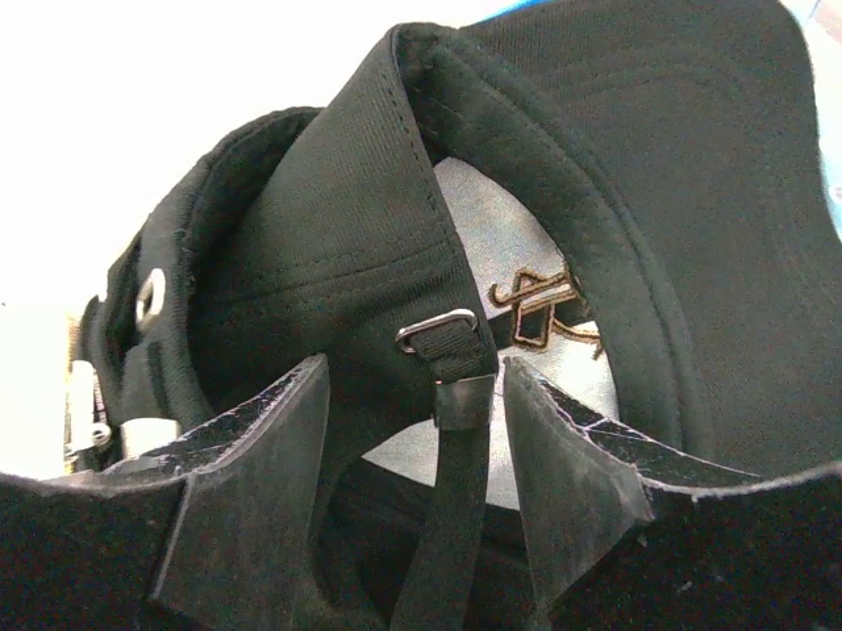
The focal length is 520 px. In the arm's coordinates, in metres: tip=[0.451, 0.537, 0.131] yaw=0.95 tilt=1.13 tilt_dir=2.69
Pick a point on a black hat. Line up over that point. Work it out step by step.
Black hat: at (574, 189)
Where the gripper would land: (414, 375)
Error right in the picture ≈ 0.048 m
Error up in the picture ≈ 0.057 m
Picture right, in the arm's axes = (cos(yaw), sin(yaw)) = (cos(0.95), sin(0.95)) = (0.582, 0.813)
Picture up, in the arm's axes = (-sin(yaw), cos(yaw)) = (-0.813, 0.582)
Move = error right * picture right + error up * picture up = 0.048 * (0.582, 0.813) + 0.057 * (-0.813, 0.582) = (-0.018, 0.072) m
Target = tip + move = (0.451, 0.537) + (-0.018, 0.072) = (0.433, 0.609) m
Distance to move = sqrt((-0.018)^2 + 0.072^2) = 0.074 m
Lined up to begin with (within 0.02 m)? 0.074 >= 0.02, so no
